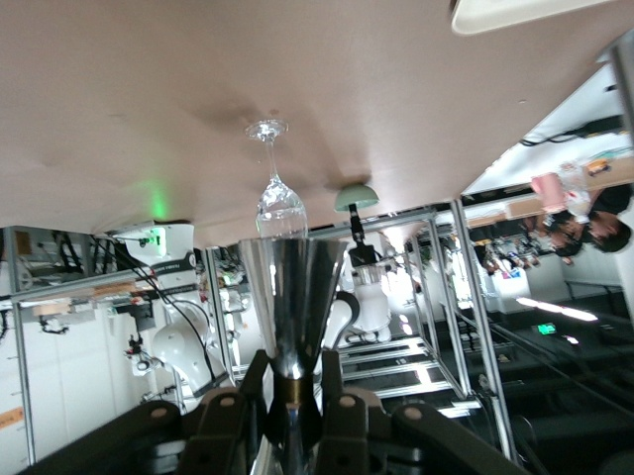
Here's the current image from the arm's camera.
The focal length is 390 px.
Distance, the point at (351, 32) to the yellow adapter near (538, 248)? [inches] not in this picture
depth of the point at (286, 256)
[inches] 5.0 inches
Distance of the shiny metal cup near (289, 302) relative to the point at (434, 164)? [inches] 38.5 inches
